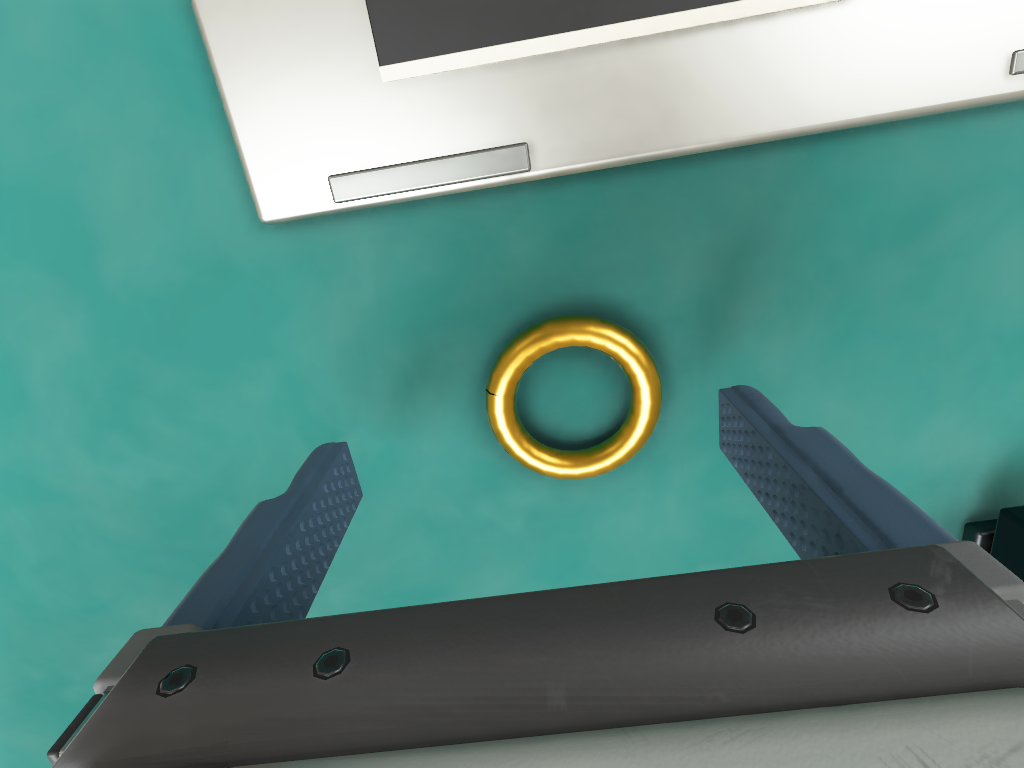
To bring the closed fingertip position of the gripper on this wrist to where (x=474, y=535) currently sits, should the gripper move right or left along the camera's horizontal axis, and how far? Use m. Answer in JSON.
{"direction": "left", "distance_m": 0.021}

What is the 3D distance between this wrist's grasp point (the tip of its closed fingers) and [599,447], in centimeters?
4.0

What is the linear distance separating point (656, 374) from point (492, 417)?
0.06m

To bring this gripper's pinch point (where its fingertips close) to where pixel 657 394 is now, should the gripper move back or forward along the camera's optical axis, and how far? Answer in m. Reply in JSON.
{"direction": "forward", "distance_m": 0.019}

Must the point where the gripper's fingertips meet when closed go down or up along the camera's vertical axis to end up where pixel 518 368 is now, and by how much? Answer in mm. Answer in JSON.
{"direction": "up", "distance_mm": 23}

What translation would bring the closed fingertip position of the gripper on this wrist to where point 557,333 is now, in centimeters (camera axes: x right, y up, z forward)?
(0.8, 3.4, 1.1)

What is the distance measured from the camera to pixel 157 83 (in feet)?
0.52

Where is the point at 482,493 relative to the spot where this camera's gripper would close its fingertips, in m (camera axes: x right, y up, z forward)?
(-0.018, -0.024, 0.045)

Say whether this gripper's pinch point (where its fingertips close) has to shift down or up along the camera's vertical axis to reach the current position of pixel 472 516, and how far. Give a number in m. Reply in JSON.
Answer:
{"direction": "down", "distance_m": 0.034}

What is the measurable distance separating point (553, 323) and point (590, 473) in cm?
5.7

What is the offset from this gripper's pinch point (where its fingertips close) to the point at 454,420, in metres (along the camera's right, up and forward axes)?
(-0.027, 0.005, 0.034)

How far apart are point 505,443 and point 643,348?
57 millimetres

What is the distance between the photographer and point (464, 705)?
0.196 feet

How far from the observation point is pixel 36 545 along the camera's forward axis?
0.720 ft

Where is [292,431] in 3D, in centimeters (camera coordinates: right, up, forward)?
(-8.1, -1.8, 19.9)

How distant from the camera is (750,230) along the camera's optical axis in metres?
0.17

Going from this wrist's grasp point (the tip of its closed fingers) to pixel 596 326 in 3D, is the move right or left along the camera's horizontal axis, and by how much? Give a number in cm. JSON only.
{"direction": "right", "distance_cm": 2.1}

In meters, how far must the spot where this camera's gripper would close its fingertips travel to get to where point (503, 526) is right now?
0.07

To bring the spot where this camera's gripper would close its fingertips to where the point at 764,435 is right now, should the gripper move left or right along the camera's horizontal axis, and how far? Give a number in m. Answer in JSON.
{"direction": "right", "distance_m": 0.054}

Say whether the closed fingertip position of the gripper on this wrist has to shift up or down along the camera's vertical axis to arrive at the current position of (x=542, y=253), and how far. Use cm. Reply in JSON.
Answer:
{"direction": "up", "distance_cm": 6.1}
